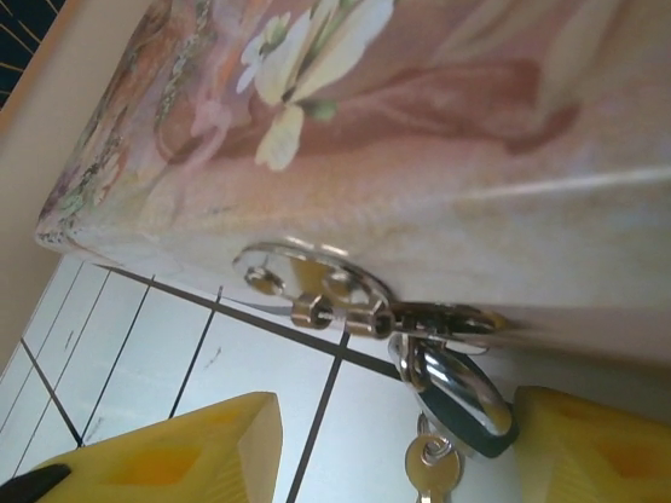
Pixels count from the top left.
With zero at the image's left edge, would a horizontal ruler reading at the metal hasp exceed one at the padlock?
no
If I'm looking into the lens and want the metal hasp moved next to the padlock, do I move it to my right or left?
left
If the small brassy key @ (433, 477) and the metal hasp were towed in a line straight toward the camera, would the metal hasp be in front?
yes
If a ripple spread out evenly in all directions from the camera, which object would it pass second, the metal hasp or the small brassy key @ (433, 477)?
the small brassy key
